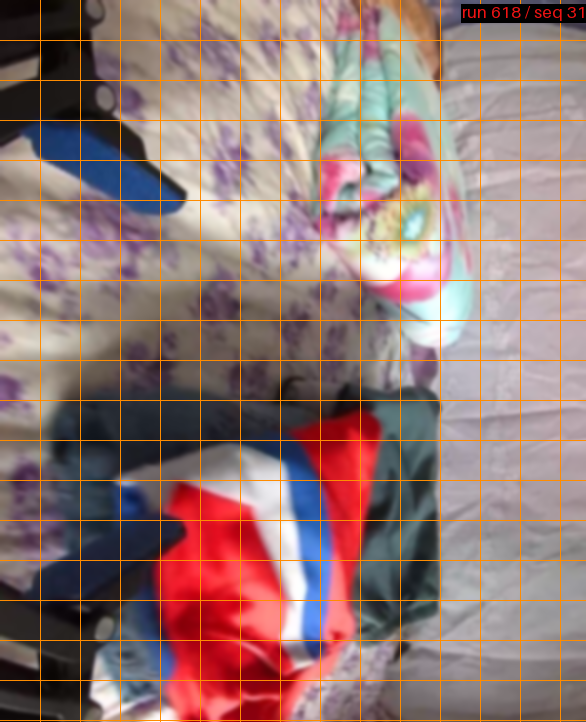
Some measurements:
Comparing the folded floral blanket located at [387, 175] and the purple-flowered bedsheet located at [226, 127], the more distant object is the folded floral blanket.
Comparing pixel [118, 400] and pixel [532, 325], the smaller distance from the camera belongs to pixel [118, 400].
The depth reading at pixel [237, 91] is 208 mm.
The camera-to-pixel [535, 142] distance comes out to 550 mm.
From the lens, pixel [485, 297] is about 621 mm away.
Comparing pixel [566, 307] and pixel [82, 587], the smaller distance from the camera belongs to pixel [82, 587].
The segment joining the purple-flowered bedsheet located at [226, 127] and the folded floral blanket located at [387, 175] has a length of 162 mm.
